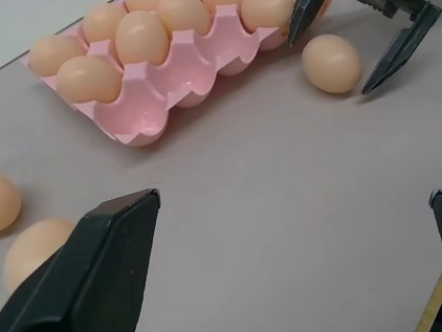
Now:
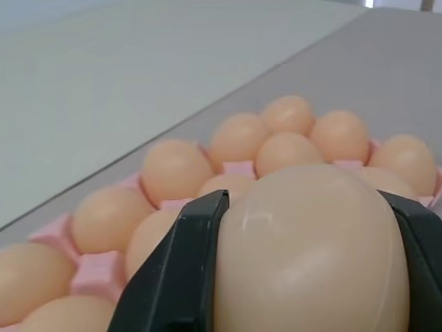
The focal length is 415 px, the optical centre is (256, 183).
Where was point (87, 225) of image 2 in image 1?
[92, 25]
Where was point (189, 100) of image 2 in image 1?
out of view
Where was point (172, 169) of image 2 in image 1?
out of view
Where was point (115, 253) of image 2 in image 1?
[109, 40]
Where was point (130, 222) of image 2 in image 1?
[117, 23]
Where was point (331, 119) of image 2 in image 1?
out of view
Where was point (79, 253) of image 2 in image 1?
[87, 44]
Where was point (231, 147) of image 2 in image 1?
out of view
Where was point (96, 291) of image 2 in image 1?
[100, 59]
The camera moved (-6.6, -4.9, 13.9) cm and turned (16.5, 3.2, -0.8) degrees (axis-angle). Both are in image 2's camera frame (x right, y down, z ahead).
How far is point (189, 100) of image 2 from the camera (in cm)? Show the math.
In image 1: out of view, so can't triangulate
Depth by eye ≈ 38.7 cm
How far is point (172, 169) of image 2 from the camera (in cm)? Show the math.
In image 1: out of view, so can't triangulate
Depth by eye ≈ 21.9 cm
